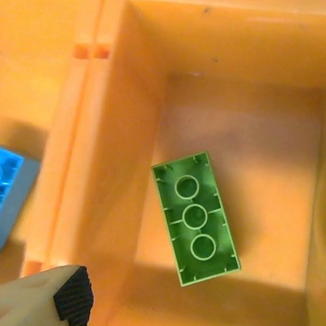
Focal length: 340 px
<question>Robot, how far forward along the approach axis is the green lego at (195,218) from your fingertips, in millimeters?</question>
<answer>Around 77 mm to go.</answer>
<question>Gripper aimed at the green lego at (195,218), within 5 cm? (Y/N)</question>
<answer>Y</answer>
